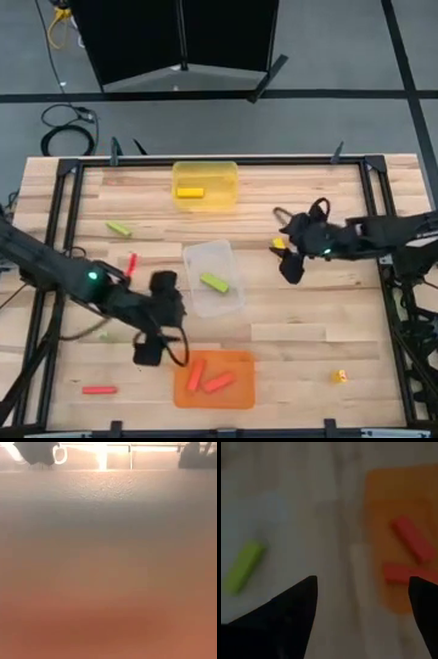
1. Estimate the distance that separates the spot at (263, 464) and the orange tray at (437, 514).
29.7 cm
2. What's the range from the camera to the orange tray at (437, 514)?
28.8 cm
3. Any idea how far the spot at (336, 473) is from the lime green block at (243, 566)?
20.6 cm
4. quick q: the lime green block at (243, 566) farther from cam than the spot at (263, 464)? True or false?
false
5. Need depth of the spot at (385, 519) from the camera.
29.7 cm
6. Can you see whether the spot at (289, 565) or the spot at (387, 648) is farther from the camera?
the spot at (289, 565)
7. Work out which of the spot at (408, 540) and the spot at (336, 473) is closer to the camera.
the spot at (408, 540)
